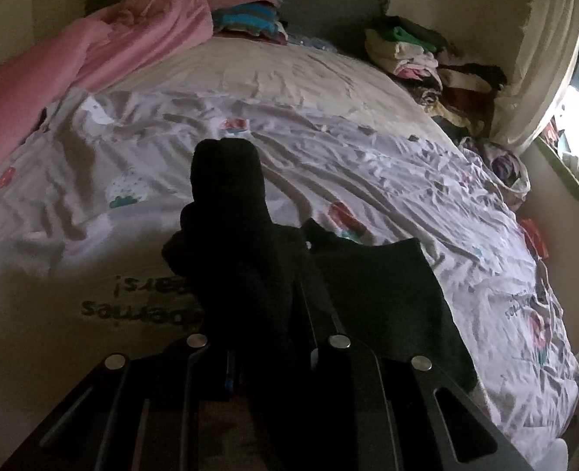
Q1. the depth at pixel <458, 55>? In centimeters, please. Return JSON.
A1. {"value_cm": 121.4}

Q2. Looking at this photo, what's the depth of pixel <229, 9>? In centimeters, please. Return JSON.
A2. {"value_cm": 101.3}

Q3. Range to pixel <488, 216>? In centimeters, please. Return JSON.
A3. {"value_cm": 51.6}

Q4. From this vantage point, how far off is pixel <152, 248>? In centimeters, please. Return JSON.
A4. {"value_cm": 25.5}

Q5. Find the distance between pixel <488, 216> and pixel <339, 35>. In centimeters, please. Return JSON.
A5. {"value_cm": 162.7}

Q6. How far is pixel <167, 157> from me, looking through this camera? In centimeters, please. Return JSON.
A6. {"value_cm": 34.9}

